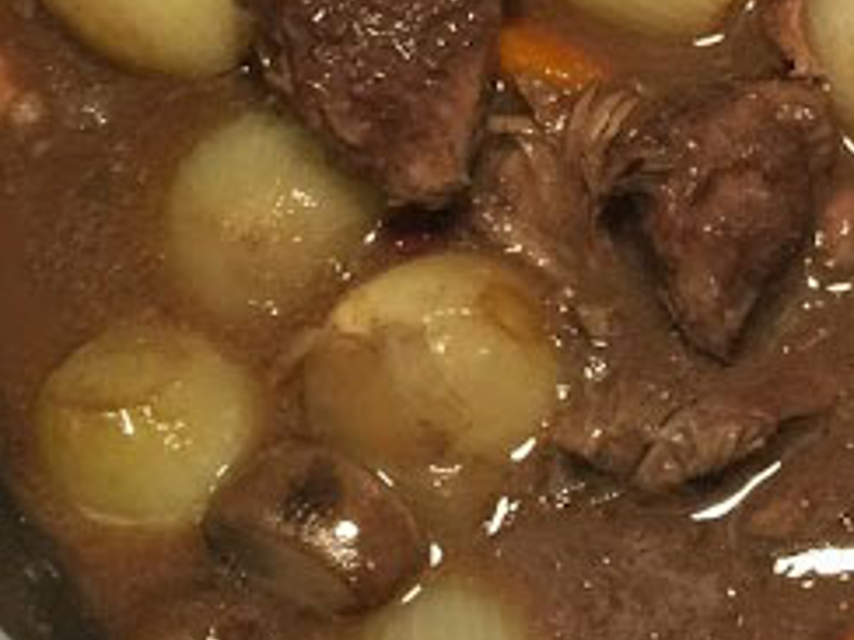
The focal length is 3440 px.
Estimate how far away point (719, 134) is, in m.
0.449
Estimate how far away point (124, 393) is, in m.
0.443
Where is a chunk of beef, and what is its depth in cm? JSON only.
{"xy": [369, 12], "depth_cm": 44.5}
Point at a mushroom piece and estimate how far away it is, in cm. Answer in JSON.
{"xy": [316, 529], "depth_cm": 42.8}
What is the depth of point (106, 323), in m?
0.459
